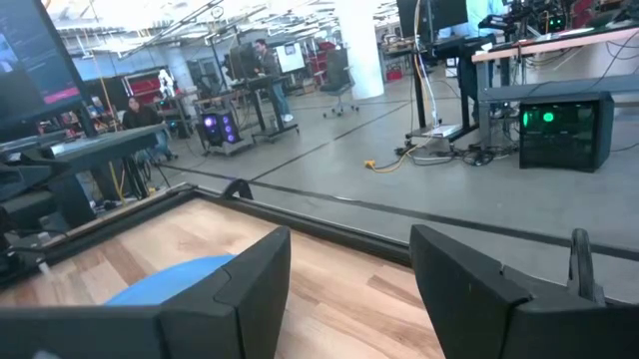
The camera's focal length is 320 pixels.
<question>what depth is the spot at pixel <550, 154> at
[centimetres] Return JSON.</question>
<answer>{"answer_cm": 222.3}</answer>
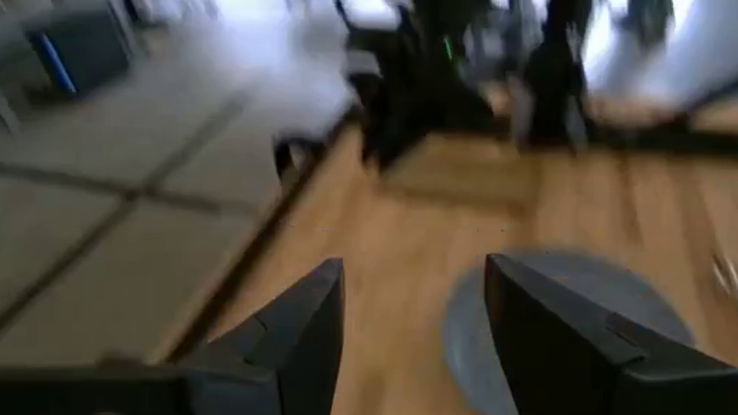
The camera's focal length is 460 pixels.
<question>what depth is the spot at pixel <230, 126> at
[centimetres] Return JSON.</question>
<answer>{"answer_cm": 252.4}</answer>
